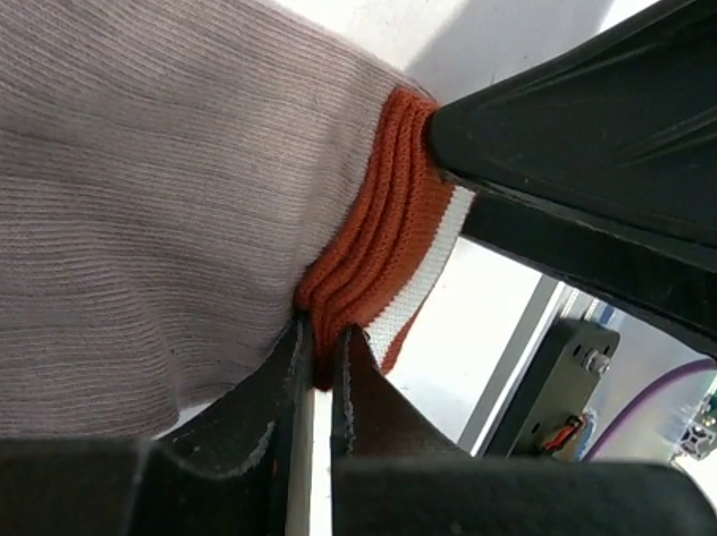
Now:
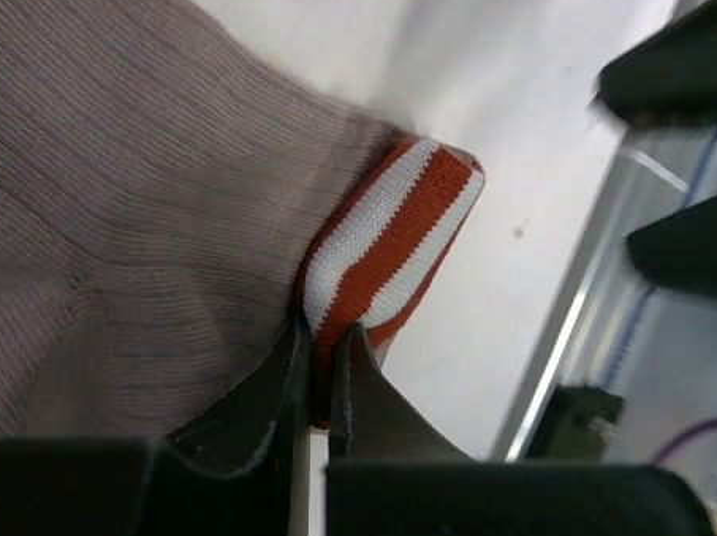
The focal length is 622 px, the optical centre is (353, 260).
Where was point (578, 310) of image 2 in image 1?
hidden
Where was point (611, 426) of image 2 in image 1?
[606, 359]
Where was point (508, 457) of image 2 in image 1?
[504, 390]
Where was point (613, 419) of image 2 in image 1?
[608, 353]
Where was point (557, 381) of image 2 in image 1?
[557, 315]
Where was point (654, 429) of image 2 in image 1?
[637, 370]
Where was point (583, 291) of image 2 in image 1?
hidden
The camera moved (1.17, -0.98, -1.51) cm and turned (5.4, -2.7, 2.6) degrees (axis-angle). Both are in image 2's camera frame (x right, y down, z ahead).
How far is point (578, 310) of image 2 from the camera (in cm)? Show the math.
Match in image 1: hidden, so can't triangulate
Depth by eye ≈ 26.4 cm
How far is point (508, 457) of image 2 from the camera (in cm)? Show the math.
Match in image 1: (504, 390)
Lens distortion: small
Without the rotation = (504, 390) rotated by (-5.4, 2.7, -2.6) degrees = (547, 447)
Shift in x = 547 - 508 = 39 px
Pixels from centre = 547 - 353 = 194 px
Depth = (focal length · move right - pixels from centre · move ahead) / shift = (622 · 1.17 - 194 · (-1.51)) / 39 = (727.74 - (-292.94)) / 39 = 1020.68 / 39 = 26.2 cm
